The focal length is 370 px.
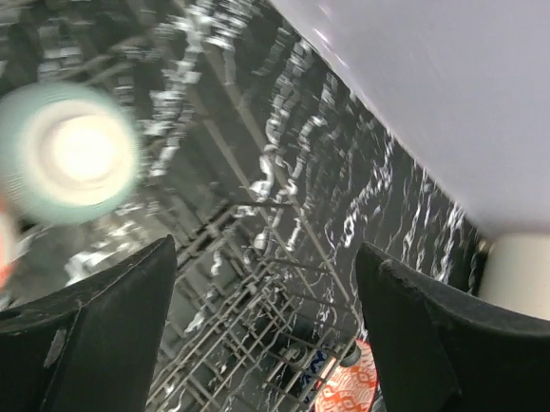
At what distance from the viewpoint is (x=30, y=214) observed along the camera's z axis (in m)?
0.25

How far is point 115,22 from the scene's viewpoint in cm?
31.6

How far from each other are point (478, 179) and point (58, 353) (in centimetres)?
70.3

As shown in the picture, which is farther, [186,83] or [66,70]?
[186,83]

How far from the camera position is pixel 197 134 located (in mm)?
372

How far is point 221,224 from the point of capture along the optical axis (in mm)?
394

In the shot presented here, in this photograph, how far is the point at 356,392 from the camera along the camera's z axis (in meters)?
0.44

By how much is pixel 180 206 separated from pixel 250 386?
0.742 feet

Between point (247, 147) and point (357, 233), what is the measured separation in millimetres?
226

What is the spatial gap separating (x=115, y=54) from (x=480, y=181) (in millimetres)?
603

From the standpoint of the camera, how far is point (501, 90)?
452 mm

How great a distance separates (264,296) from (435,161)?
0.40 metres

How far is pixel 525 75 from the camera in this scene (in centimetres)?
42.0

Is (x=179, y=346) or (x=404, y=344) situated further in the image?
(x=179, y=346)

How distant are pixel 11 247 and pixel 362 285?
219 mm

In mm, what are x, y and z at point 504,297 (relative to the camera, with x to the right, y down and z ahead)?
(429, 171, 698)

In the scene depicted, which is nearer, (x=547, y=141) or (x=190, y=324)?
(x=190, y=324)

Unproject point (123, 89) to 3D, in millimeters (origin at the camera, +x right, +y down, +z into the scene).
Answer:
(-134, -103, 323)

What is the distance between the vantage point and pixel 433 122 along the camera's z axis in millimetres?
550

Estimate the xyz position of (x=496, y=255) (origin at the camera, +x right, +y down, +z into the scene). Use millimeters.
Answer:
(452, 102, 764)

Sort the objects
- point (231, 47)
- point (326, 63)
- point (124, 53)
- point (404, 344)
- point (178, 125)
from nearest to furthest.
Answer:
point (404, 344), point (124, 53), point (178, 125), point (231, 47), point (326, 63)

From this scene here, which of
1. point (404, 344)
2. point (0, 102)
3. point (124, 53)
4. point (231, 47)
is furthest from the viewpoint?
point (231, 47)

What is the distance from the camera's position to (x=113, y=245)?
1.060ft
